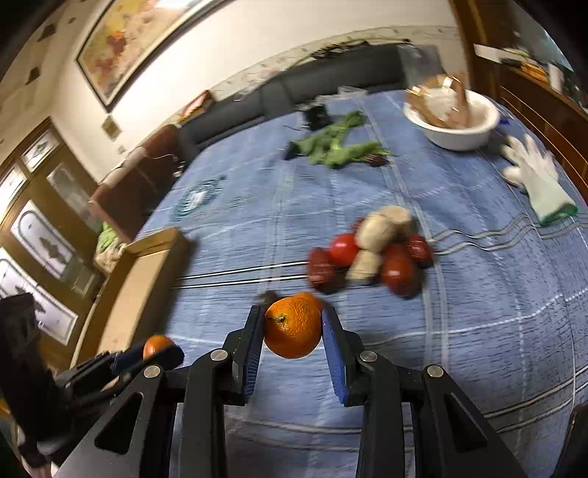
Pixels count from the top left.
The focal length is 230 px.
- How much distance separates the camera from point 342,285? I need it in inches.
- roughly 7.6 inches
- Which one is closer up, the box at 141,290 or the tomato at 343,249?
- the tomato
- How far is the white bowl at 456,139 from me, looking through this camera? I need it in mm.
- roughly 203 millimeters
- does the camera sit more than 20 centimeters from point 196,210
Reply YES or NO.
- YES
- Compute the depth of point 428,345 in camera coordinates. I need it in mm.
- roughly 130 millimeters
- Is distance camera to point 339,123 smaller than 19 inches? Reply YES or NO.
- YES
